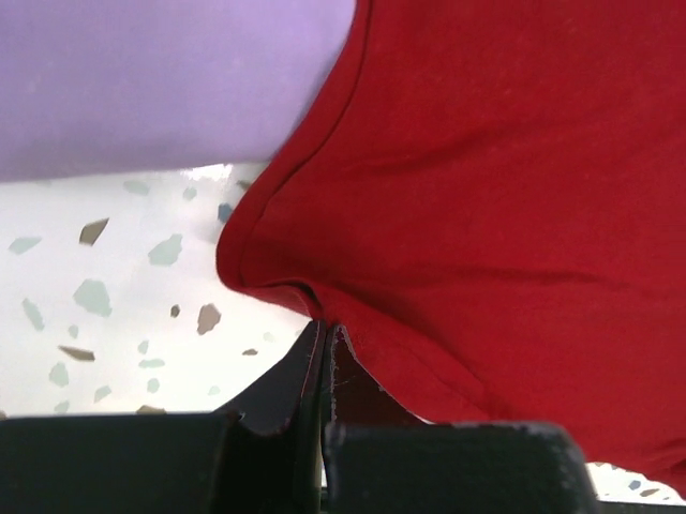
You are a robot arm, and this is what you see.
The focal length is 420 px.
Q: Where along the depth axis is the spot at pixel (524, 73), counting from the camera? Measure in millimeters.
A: Approximately 193 mm.
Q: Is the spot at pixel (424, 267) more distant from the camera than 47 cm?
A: No.
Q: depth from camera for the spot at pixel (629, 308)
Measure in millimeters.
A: Approximately 273 mm.
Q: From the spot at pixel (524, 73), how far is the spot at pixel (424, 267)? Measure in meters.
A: Approximately 0.107 m.
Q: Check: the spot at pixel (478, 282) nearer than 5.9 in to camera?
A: No.
